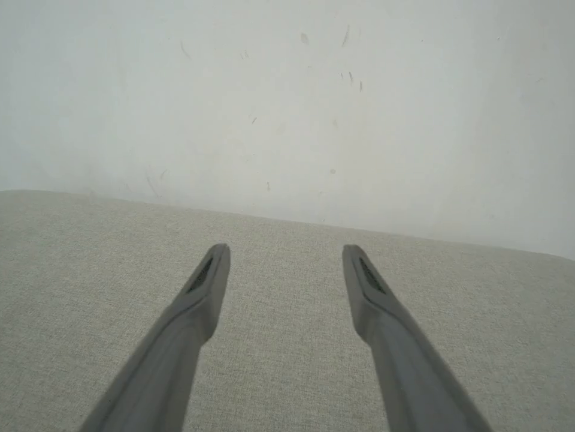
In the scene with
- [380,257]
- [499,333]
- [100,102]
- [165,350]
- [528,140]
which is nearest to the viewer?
[165,350]

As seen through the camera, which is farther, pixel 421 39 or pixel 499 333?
pixel 421 39

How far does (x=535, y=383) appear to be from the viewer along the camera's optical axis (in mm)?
246

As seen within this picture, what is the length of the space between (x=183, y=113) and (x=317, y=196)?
0.298 meters

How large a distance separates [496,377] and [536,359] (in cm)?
5.8

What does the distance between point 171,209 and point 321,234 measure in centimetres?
24.6

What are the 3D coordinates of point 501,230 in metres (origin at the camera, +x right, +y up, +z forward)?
(0.417, -0.028, 0.569)

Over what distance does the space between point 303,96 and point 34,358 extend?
0.473 m

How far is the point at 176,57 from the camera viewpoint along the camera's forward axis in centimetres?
49.6

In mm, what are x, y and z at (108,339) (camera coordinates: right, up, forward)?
(-156, -107, 255)

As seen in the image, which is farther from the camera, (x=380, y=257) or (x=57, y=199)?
(x=57, y=199)

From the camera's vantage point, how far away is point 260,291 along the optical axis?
0.318 metres

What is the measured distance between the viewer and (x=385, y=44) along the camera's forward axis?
43.6cm

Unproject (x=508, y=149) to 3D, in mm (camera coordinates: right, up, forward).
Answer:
(370, 112, 487)

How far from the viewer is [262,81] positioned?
49.4cm

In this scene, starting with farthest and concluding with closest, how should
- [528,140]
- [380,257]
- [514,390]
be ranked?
[528,140] → [380,257] → [514,390]

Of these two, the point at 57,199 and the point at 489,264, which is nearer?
the point at 489,264

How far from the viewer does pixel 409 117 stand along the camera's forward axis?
486 millimetres

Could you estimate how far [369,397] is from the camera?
229mm

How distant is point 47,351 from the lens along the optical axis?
24.1 centimetres

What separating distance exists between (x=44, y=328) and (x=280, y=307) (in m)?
0.217

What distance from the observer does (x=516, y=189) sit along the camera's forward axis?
522 mm

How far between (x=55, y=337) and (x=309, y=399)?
224 mm
